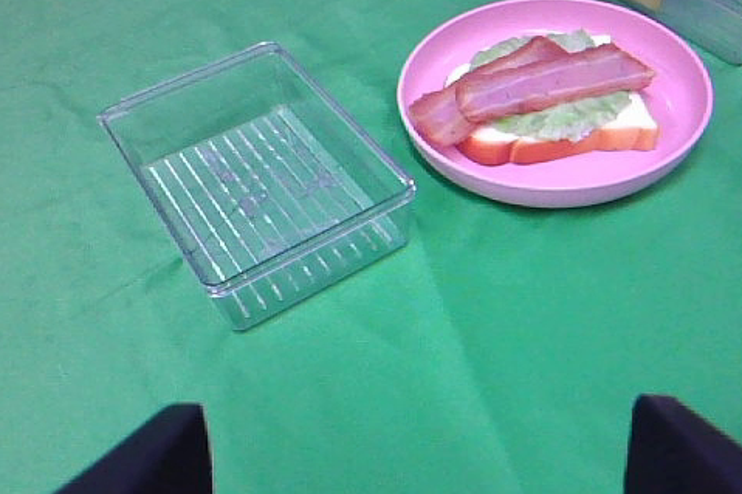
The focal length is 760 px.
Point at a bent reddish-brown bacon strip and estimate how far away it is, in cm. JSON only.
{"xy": [598, 70], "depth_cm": 52.6}
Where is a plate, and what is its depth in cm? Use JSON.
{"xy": [589, 178], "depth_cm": 49.9}
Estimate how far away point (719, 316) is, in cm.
42.9
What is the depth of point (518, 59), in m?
0.539
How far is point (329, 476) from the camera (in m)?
0.382
